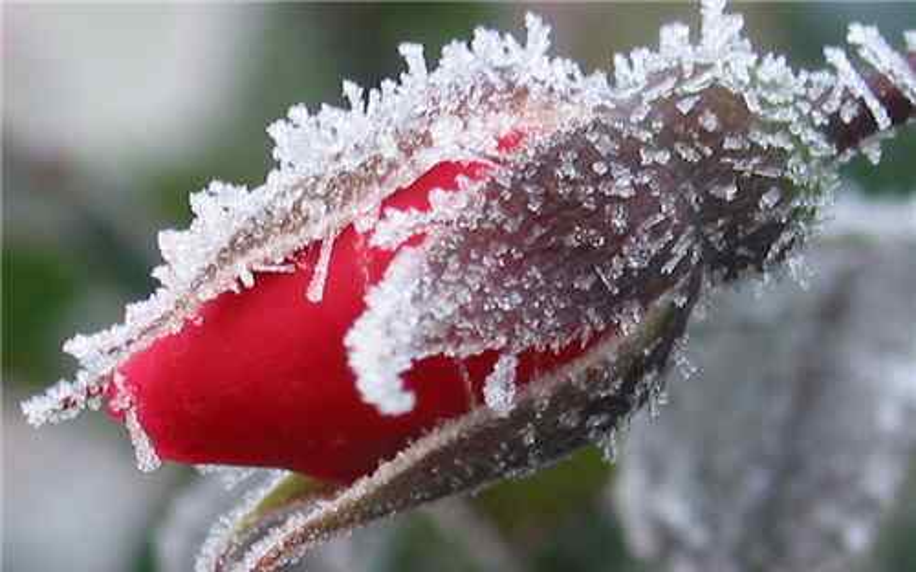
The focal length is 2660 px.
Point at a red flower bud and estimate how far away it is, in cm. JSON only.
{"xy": [301, 365], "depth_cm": 11.3}
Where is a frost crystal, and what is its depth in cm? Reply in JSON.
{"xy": [856, 85], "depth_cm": 12.7}
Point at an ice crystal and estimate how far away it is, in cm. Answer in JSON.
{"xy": [501, 385], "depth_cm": 11.7}
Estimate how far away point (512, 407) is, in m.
0.119
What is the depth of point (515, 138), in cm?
12.2
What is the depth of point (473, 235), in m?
0.118
